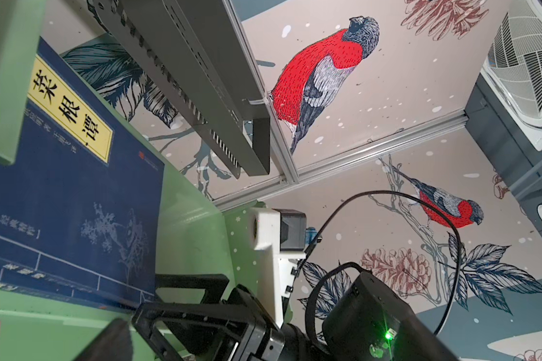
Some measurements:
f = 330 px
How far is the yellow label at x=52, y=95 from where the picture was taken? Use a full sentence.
The distance from the camera to the yellow label at x=52, y=95 comes out to 21.5 centimetres.

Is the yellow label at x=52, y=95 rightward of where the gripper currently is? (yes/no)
No

